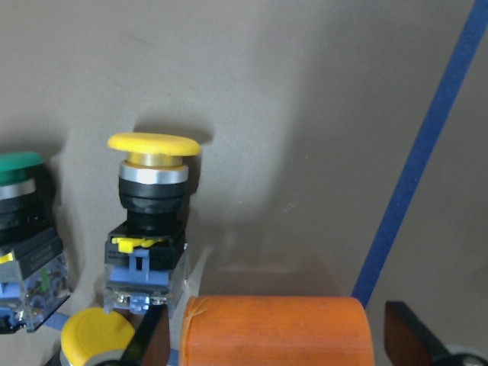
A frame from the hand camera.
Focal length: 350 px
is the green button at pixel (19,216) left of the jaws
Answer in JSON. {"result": true}
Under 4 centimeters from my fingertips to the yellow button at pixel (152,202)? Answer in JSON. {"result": false}
